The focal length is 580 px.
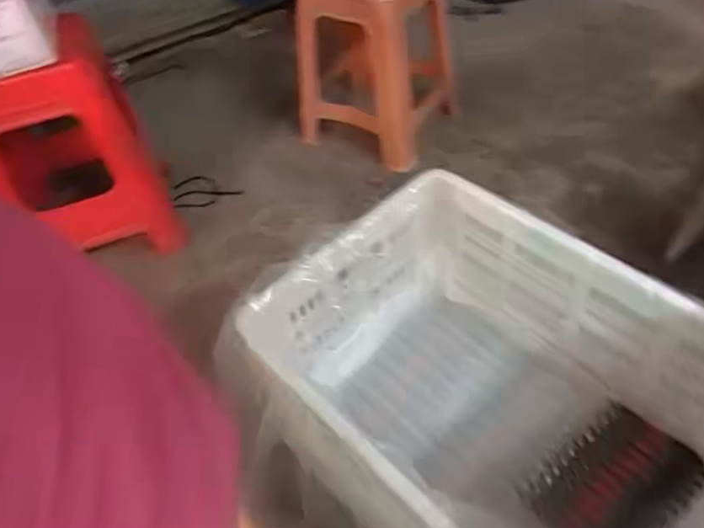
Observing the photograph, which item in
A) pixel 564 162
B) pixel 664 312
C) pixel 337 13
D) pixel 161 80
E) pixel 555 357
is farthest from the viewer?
pixel 161 80

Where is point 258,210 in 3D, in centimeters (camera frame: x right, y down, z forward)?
(-23.4, -14.2, 150.5)

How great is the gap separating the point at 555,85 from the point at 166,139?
1301mm

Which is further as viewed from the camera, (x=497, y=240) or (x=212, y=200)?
(x=212, y=200)

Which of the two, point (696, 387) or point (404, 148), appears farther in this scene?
point (404, 148)

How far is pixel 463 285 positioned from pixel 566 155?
82.2 cm

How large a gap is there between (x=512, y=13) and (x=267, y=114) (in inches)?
42.59

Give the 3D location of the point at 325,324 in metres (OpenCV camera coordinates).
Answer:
(-0.031, 0.075, 0.761)

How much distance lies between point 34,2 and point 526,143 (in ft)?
3.87

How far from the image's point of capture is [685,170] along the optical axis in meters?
1.43

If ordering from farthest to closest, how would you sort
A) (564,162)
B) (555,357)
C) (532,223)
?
1. (564,162)
2. (555,357)
3. (532,223)

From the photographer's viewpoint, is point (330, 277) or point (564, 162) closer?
point (330, 277)

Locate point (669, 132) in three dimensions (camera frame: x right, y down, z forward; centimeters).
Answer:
(91.1, -37.7, 157.3)

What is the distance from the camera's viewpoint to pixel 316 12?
52.72 inches

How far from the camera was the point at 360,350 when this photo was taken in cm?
80.6

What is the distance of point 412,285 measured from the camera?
84.4 cm

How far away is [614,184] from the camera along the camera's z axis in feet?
4.75

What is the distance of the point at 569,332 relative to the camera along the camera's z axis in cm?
74.7

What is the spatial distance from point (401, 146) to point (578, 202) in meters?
0.49

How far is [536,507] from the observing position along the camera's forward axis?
2.237 ft

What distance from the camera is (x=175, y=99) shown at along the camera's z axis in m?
1.94

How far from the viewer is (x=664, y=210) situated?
1.42 meters

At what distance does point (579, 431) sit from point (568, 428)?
1.4 centimetres
